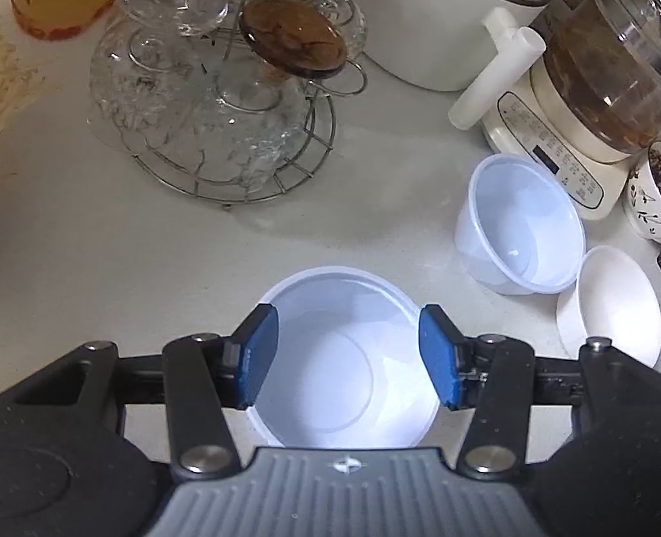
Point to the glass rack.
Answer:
[222,89]

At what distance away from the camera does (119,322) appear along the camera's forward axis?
0.27 metres

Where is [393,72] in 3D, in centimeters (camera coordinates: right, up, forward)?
(5.8, 17.9, 41.7)

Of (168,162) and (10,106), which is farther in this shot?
(168,162)

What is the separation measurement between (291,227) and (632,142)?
0.34 metres

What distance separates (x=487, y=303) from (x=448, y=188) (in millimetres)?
103

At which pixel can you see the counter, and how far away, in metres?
(93, 250), 0.281 metres

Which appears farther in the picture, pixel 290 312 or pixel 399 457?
pixel 290 312

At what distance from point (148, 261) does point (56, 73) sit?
17.4 cm

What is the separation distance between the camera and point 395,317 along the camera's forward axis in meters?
0.30

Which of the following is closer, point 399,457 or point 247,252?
point 399,457

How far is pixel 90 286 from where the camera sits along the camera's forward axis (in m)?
0.27

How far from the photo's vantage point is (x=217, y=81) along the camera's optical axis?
0.773 feet

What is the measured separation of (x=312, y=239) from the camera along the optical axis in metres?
0.34

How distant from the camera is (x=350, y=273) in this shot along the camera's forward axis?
28.4 cm

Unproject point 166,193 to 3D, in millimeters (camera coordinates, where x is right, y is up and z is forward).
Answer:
(-111, 49, 311)

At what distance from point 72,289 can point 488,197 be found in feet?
1.05

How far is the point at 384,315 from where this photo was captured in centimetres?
30.3

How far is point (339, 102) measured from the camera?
389 millimetres

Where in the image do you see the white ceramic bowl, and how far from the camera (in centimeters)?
[616, 308], 39.7 centimeters
